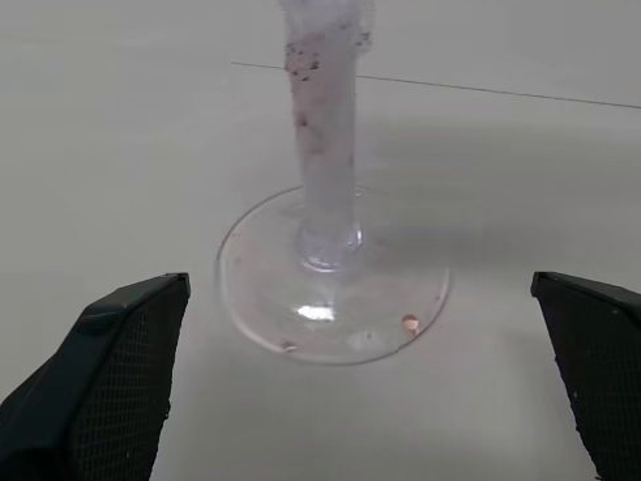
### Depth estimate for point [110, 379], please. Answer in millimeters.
About 66 mm

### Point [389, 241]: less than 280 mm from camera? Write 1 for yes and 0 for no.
1

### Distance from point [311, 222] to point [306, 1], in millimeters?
About 71 mm

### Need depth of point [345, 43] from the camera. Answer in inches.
About 3.8 in

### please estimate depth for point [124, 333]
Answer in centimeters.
About 7.2 cm

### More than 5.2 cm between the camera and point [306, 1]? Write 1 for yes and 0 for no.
1

